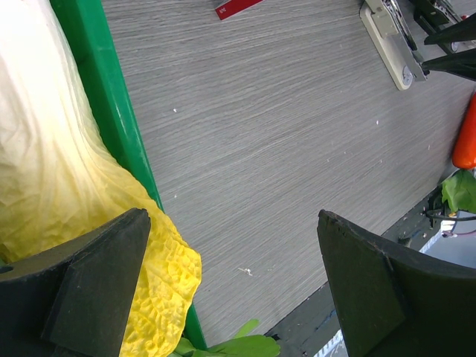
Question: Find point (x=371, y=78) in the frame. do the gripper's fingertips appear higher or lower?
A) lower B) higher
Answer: A

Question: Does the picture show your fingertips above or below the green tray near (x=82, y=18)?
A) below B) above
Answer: A

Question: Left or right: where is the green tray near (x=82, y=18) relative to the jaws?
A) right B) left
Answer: B

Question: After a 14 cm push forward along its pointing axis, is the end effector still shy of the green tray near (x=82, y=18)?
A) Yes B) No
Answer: B

